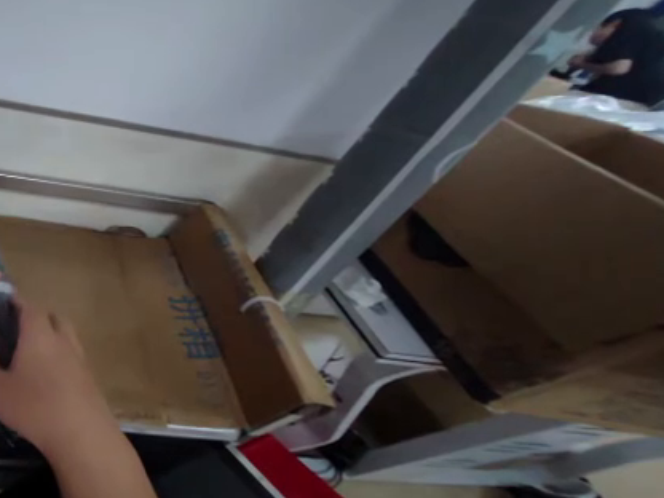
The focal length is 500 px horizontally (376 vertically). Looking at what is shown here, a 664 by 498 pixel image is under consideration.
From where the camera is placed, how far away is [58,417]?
10.78 inches

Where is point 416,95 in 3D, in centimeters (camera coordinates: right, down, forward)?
(6.4, -17.2, 53.9)

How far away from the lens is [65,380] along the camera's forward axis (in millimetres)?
290

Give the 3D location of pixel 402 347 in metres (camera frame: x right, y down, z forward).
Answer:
(0.067, 0.144, 0.714)

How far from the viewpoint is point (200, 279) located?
0.611 m

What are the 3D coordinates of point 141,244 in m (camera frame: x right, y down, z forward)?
(-0.202, -0.006, 0.640)

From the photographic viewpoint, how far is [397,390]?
5.307 feet

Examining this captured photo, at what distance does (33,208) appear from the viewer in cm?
58.4

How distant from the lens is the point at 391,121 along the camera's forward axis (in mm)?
550

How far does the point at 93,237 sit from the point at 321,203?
9.92 inches

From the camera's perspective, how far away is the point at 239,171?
26.34 inches

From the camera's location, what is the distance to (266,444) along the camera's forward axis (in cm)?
98.5

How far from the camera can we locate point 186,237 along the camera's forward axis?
66.0 centimetres
